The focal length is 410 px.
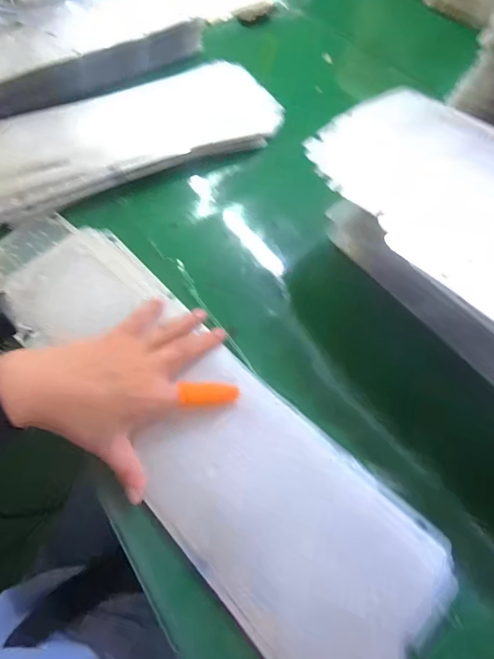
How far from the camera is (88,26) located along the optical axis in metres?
0.513

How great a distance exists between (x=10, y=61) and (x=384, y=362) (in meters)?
0.605

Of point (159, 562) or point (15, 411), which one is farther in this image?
point (159, 562)

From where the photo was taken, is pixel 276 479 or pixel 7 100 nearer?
pixel 276 479

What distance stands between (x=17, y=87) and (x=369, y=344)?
0.554 metres

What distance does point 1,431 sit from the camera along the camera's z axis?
435 mm

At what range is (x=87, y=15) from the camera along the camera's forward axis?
1.745 feet

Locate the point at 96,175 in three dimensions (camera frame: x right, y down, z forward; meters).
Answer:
(-0.173, -0.178, 0.433)

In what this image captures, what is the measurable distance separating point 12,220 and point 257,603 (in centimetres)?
41.5

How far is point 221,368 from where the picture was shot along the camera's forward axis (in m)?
0.375

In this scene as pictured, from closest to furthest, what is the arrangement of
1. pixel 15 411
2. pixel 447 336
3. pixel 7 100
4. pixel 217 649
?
1. pixel 15 411
2. pixel 217 649
3. pixel 447 336
4. pixel 7 100

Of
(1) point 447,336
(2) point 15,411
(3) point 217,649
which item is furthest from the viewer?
(1) point 447,336

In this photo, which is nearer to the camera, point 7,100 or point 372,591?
point 372,591

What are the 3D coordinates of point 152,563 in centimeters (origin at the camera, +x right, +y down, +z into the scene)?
(-7.3, 17.0, 33.3)

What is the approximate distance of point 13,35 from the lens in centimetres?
47.6

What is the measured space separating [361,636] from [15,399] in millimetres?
275

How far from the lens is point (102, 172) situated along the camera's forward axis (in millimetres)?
434

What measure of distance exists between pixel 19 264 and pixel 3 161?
141 mm

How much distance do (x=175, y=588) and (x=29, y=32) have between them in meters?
0.656

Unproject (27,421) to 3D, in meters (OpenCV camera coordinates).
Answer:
(-0.155, 0.063, 0.287)

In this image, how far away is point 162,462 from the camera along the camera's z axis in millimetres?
338

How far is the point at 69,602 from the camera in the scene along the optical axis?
413mm

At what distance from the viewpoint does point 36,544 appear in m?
0.466
